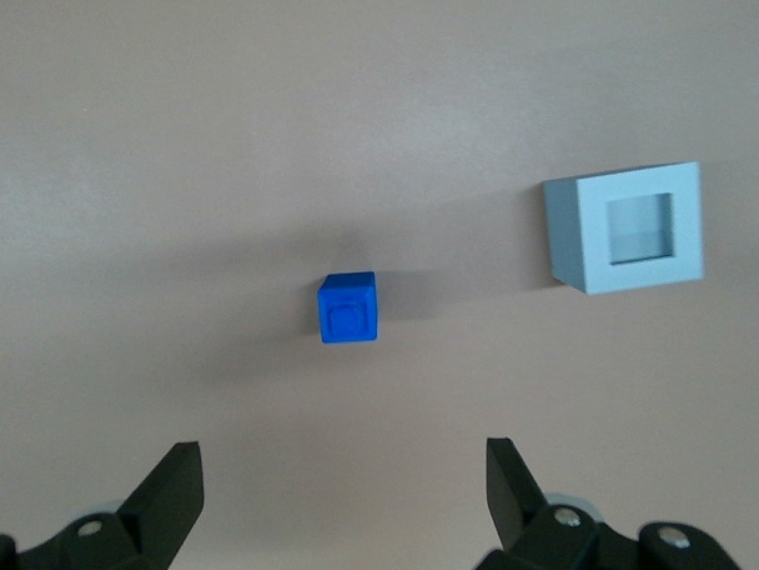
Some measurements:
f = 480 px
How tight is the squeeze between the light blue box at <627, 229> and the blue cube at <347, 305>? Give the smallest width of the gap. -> Around 0.158 m.
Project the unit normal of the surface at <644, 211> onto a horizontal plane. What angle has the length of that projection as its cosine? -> Around 84°.
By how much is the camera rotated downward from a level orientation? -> Around 79°.
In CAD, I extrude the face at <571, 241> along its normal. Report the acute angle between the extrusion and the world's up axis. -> Around 89°.
